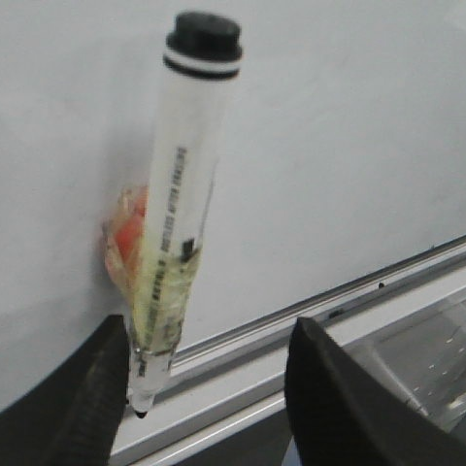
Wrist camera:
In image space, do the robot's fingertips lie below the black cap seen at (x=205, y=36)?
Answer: Yes
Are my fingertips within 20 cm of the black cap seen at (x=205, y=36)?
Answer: Yes
